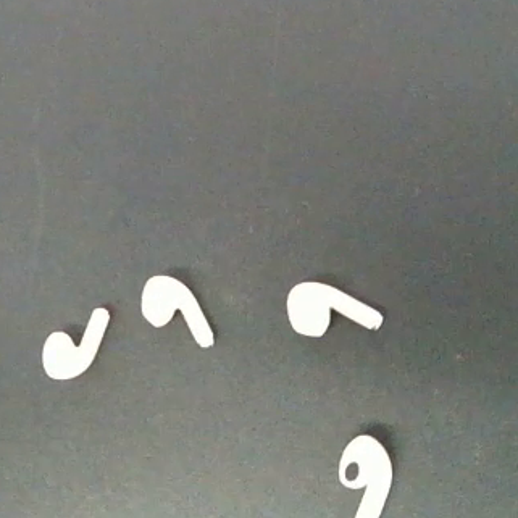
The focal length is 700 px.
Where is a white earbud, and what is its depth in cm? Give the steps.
Pixel: (315, 297)
Opposite edges: (288, 309), (373, 309)
Apparent size = 373 - 288 = 85 px
Real size: about 2.9 cm
Depth = focal length * real size / apparent size = 700 * 2.9 / 85 = 23.9 cm
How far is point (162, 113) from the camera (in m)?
0.297
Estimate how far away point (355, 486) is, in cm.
22.5
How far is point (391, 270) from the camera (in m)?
0.245
